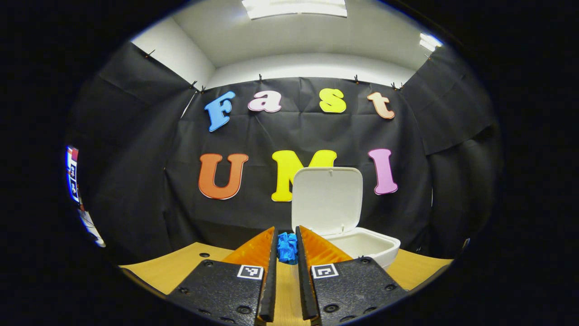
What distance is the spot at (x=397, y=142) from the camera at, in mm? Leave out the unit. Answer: 693
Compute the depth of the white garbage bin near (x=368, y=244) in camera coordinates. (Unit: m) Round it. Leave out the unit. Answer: 0.24
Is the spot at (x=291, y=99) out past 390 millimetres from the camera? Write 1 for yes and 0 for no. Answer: 1
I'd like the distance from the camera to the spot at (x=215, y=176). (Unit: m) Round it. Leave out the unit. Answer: 0.72
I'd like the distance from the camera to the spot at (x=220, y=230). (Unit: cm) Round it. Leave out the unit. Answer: 63
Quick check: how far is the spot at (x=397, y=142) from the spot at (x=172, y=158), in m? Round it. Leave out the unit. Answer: 1.41
